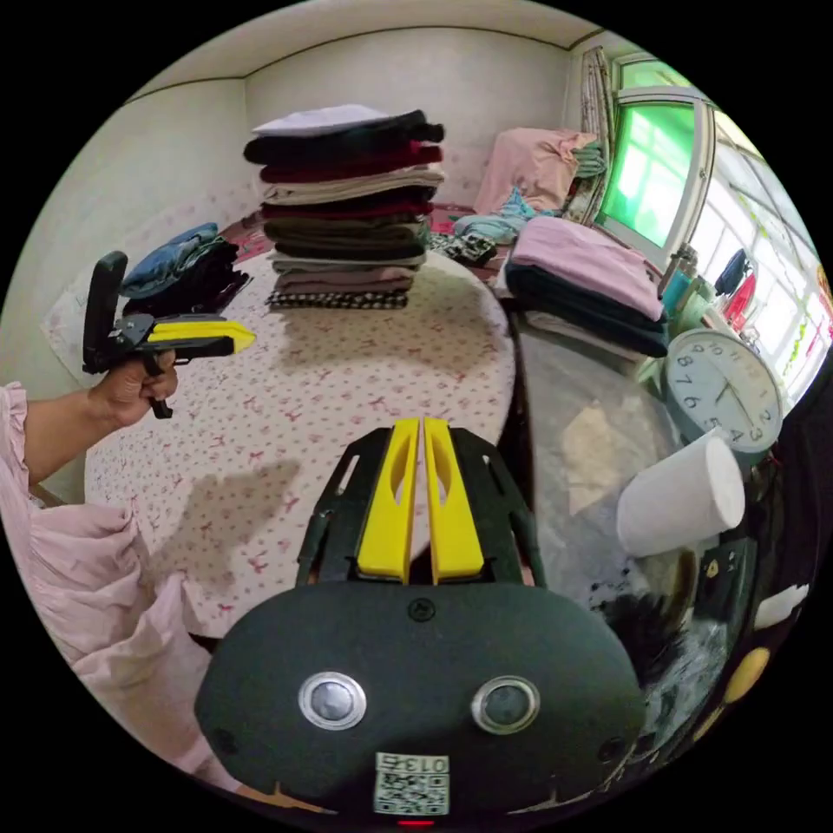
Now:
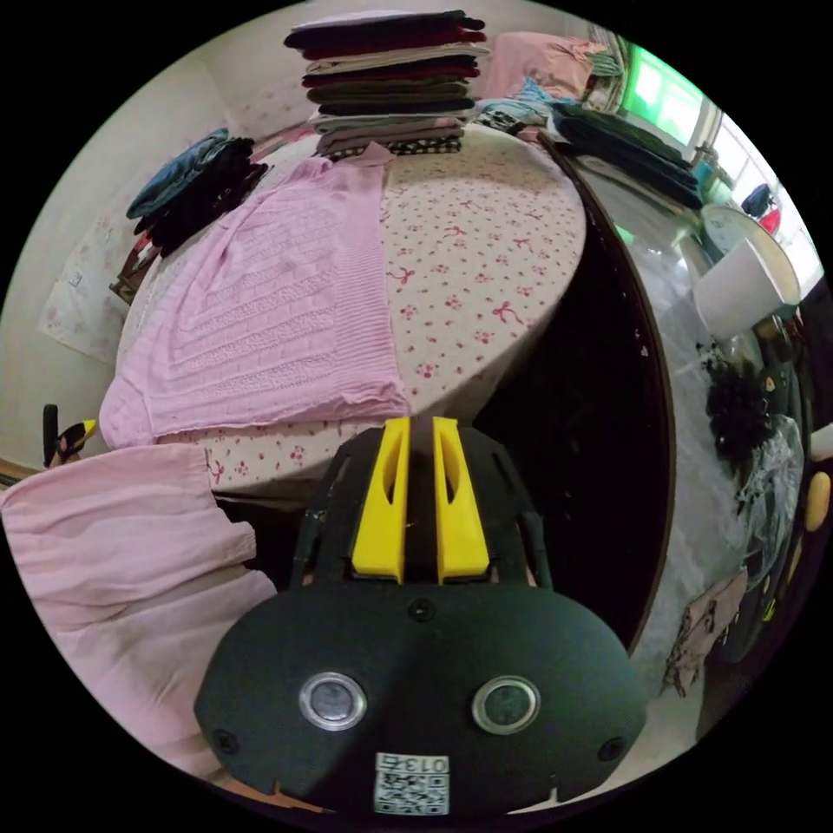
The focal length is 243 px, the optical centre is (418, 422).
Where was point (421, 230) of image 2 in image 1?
[321, 442]
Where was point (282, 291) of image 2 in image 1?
[203, 479]
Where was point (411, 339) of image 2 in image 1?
[285, 574]
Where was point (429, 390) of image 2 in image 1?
hidden
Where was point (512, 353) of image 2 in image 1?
hidden
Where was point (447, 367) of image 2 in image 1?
hidden
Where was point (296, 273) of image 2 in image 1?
[215, 464]
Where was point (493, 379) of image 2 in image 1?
hidden
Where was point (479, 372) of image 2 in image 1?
hidden
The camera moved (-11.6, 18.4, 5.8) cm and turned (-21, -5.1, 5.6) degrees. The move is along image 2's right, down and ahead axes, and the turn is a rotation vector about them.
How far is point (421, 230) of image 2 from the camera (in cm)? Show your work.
Same point in image 1: (321, 442)
Lens distortion: too large to triangulate
Estimated depth ~ 27.7 cm
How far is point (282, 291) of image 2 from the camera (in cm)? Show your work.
Same point in image 1: (203, 479)
Lens distortion: too large to triangulate
Estimated depth ~ 27.3 cm
